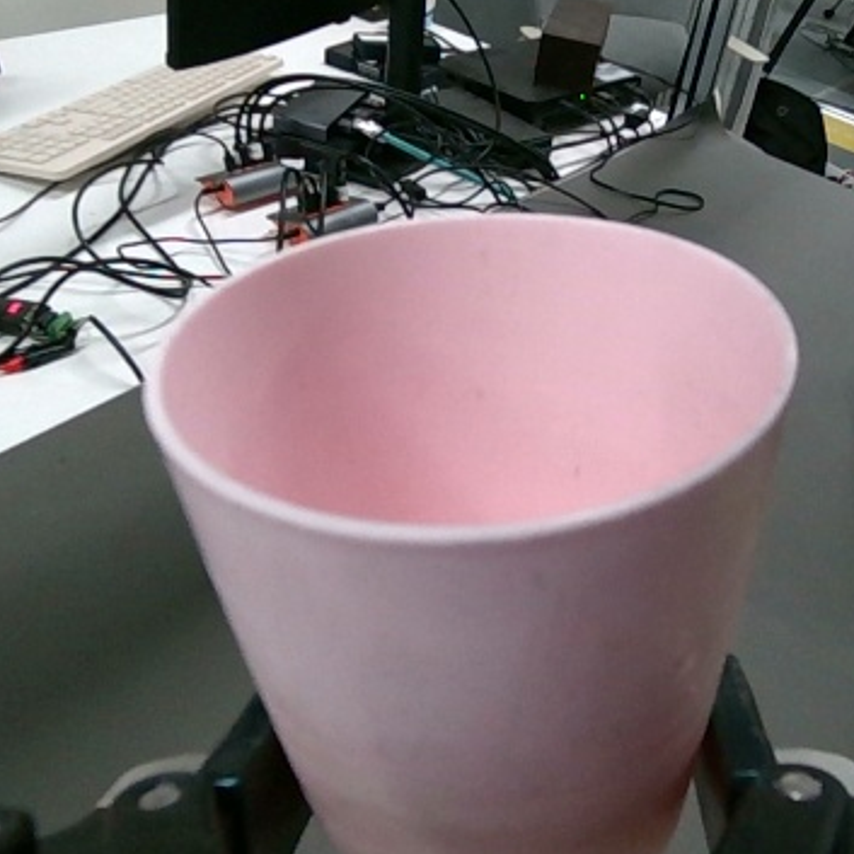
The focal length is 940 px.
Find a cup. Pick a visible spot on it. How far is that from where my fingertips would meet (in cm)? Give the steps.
Where the fingertips would meet: at (510, 740), depth ≈ 16.4 cm
Cup: at (468, 446), depth ≈ 14.9 cm
Ahead = object depth - fingertip depth = 14.9 - 16.4 = -1.5 cm
Right of the fingertips ≈ -0.6 cm
Down from the fingertips ≈ -5.3 cm
Total distance = √(ahead² + right² + down²) = √((-1.5)² + (-0.6)² + (-5.3)²) = 5.5 cm
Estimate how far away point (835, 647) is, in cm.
63.1
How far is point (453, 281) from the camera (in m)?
0.138
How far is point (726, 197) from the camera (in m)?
1.191
